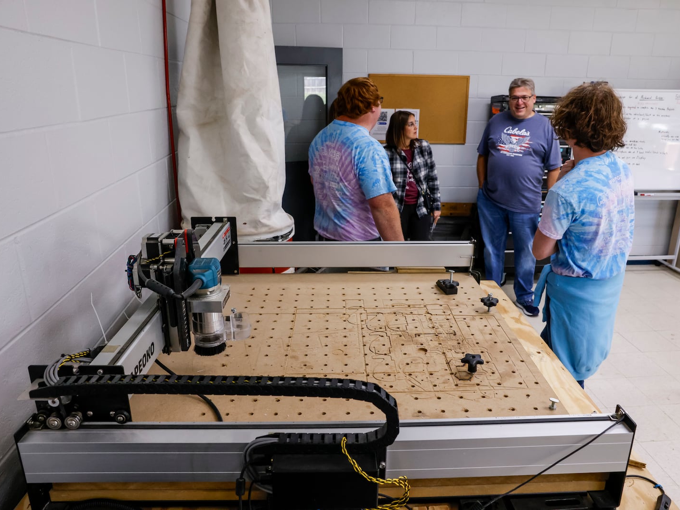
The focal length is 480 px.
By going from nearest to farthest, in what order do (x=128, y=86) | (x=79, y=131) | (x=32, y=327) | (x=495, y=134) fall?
(x=32, y=327) < (x=79, y=131) < (x=128, y=86) < (x=495, y=134)

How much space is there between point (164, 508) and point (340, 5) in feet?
12.1

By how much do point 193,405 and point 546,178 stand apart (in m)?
3.36

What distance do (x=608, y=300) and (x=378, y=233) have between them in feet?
3.32

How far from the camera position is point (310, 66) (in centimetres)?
374

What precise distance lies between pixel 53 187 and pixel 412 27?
337 cm

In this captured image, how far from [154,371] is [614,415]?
962 mm

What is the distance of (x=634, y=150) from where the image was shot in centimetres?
400

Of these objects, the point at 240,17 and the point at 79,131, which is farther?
the point at 240,17

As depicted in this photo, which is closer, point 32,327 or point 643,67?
point 32,327

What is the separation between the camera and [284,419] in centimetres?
95

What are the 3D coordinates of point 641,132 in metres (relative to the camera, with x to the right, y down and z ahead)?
(2.50, -1.02, 3.95)

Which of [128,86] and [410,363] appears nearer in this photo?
[410,363]

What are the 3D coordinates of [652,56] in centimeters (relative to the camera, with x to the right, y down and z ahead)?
(258, -164, 394)

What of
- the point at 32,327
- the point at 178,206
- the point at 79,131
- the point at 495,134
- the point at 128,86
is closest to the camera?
the point at 32,327

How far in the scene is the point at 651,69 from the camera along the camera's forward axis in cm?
396

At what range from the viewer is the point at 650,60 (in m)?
3.94

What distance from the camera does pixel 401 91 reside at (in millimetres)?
3865

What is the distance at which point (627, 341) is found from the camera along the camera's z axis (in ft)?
10.0

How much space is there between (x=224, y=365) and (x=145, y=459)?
1.11 ft

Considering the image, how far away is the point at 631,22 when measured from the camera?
3.86 meters

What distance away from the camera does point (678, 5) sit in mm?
3832

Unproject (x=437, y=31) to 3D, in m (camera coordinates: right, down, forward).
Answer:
(0.76, -1.75, 3.78)
